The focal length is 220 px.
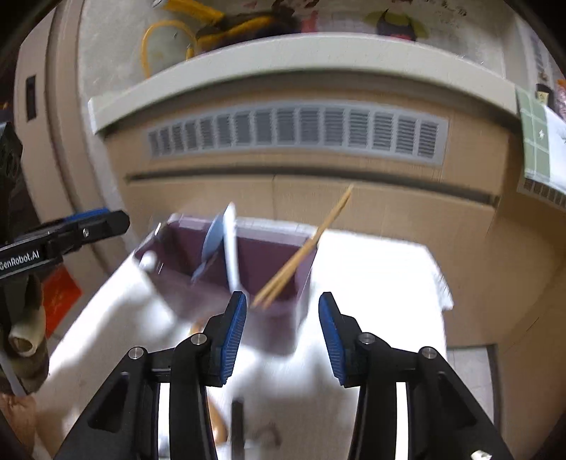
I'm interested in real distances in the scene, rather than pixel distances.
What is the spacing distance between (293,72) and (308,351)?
376 mm

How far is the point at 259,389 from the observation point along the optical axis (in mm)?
184

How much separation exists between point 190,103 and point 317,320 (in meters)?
0.418

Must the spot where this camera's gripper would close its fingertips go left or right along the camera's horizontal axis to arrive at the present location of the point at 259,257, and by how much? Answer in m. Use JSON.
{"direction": "left", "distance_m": 0.025}

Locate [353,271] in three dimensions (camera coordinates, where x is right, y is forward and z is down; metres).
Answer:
(0.107, 0.310, 0.046)

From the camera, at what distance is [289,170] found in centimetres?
36.3

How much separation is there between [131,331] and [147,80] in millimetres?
447

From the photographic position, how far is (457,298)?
395mm

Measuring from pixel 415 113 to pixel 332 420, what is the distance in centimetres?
39.8

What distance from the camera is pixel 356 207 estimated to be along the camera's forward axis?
35.9 cm

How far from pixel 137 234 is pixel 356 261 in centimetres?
66.9

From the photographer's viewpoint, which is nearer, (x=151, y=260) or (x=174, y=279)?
(x=174, y=279)

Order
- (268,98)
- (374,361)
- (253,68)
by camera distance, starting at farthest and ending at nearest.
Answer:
(268,98), (253,68), (374,361)

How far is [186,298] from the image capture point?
0.191 m

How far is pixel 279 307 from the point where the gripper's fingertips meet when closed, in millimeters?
23

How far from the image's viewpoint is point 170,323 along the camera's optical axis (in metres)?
0.252

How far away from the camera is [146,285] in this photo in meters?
0.309

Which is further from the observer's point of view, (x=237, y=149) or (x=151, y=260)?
(x=237, y=149)

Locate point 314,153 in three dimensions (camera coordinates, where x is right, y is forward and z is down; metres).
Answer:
(0.052, 0.326, -0.138)

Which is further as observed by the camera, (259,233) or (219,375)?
(259,233)

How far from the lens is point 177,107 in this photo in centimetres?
33.1

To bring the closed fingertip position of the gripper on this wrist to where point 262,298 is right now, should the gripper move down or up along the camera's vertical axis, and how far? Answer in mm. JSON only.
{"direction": "down", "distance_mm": 22}

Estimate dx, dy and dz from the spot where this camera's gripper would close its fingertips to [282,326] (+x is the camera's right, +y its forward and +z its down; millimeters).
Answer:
(0, 39, 34)

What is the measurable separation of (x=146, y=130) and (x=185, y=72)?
0.616ft

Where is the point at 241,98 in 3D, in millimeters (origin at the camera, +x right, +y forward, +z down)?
(-67, 300, -234)

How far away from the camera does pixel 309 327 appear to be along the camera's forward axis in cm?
24.3

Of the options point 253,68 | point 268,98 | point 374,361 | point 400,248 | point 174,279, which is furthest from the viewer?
point 400,248
